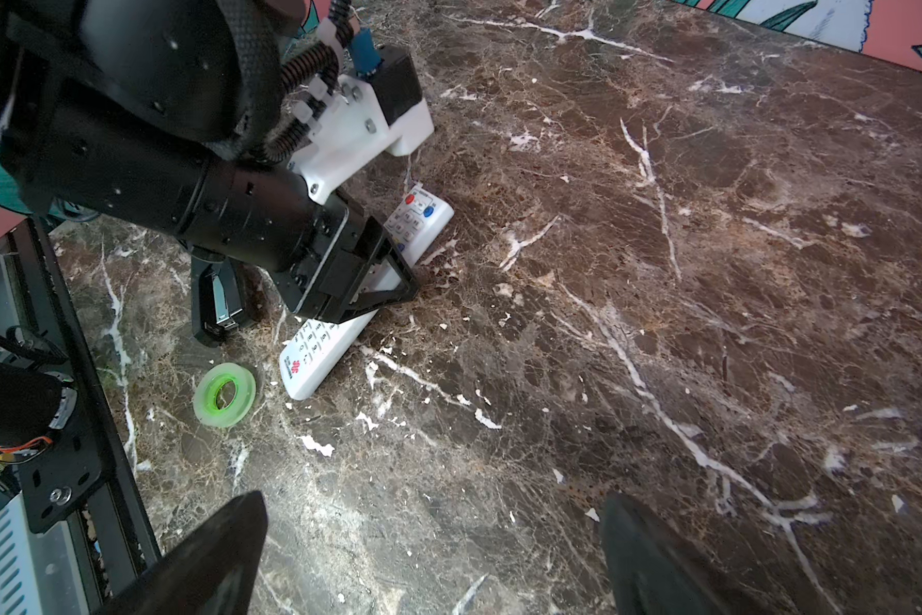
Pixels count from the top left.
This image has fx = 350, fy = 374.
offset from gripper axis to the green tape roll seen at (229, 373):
6.8 inches left / 3.6 inches down
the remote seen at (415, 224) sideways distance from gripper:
0.3 inches left
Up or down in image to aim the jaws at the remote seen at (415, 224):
up
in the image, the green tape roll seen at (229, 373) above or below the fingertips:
above
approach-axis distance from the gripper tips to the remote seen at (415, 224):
8.1 inches
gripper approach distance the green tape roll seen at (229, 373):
7.5 inches
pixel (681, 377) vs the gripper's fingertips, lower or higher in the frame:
higher
